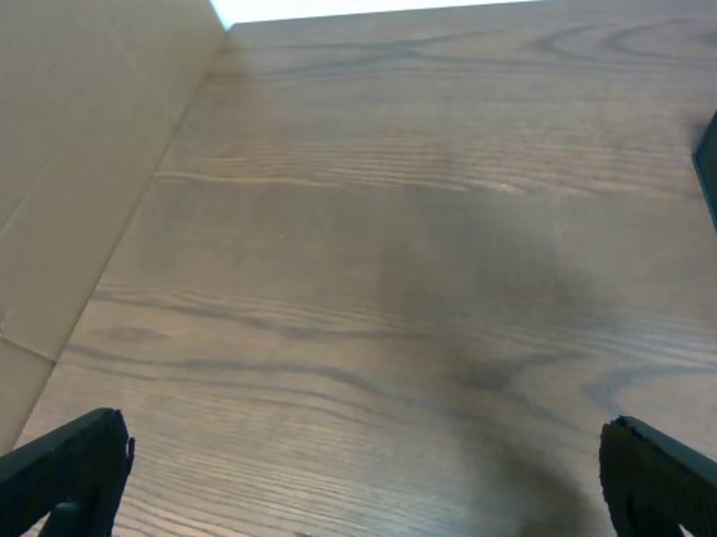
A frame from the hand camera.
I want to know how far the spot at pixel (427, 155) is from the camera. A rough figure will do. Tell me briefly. Around 598 millimetres.
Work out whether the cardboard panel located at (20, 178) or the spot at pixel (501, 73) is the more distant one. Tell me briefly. Probably the spot at pixel (501, 73).
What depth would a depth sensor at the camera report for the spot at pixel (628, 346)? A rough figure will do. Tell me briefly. That's 433 millimetres.
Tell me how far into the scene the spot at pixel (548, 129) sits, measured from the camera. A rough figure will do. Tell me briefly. Maybe 574 millimetres.
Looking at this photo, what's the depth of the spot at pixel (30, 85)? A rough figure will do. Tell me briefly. Depth: 526 millimetres.
